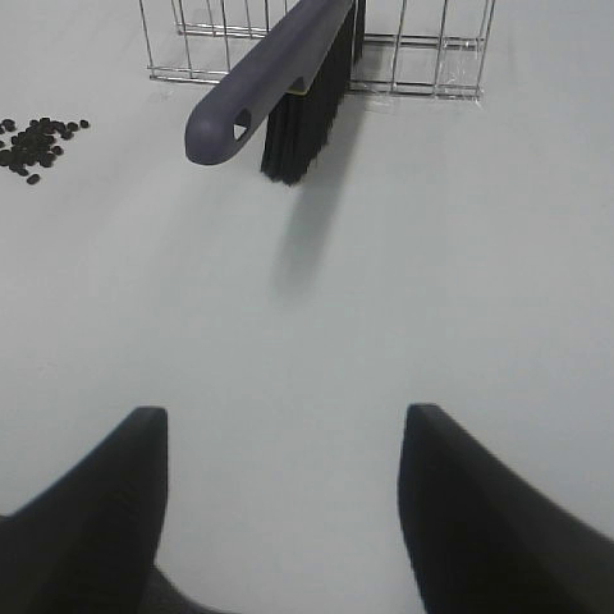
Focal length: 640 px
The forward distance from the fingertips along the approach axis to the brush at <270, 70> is 0.28m.
